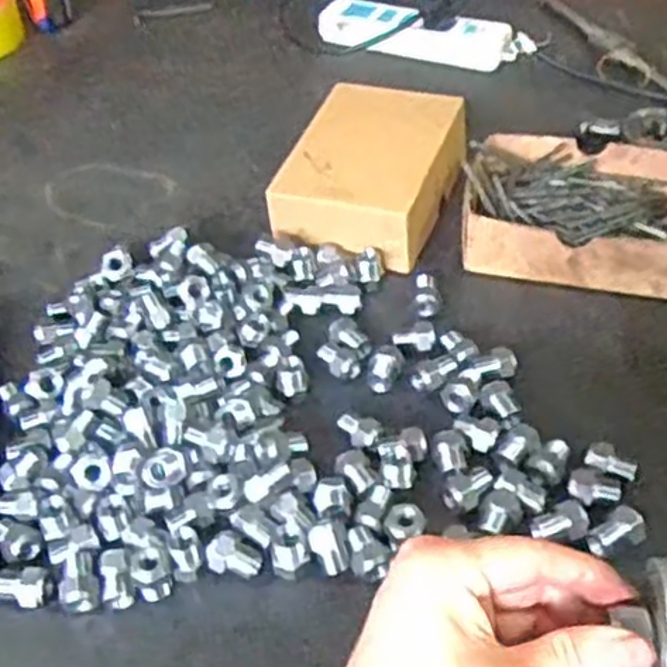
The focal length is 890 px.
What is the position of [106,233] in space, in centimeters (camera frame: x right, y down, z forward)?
(-19.8, -8.7, 77.2)

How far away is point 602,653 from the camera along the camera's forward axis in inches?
11.53

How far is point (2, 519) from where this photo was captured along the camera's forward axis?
52.6cm

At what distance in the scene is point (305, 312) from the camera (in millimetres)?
669

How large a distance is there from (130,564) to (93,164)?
47.8 centimetres

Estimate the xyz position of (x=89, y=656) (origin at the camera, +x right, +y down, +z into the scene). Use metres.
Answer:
(-0.135, 0.179, 0.489)

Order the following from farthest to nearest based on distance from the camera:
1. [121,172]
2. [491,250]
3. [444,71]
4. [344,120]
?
[444,71] > [121,172] > [344,120] > [491,250]

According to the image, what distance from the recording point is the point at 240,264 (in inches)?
27.20

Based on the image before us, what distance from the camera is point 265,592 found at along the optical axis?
1.665 ft

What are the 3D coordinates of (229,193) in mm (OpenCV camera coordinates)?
(-94, -126, 802)

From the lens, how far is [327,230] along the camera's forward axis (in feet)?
2.31

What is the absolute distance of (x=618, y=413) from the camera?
60.8cm

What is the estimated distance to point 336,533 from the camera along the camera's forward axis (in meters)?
0.51

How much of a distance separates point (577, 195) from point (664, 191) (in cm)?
7.7

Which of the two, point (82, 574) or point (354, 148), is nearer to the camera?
point (82, 574)

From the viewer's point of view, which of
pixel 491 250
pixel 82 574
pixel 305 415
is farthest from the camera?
pixel 491 250

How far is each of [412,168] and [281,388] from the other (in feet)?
0.72

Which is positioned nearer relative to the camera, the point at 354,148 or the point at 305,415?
the point at 305,415

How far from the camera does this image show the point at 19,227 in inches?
30.84

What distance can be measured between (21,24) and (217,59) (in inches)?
10.29

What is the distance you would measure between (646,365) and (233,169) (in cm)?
40.5

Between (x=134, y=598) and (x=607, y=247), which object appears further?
(x=607, y=247)

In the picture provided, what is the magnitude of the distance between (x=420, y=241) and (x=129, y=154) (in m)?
0.33
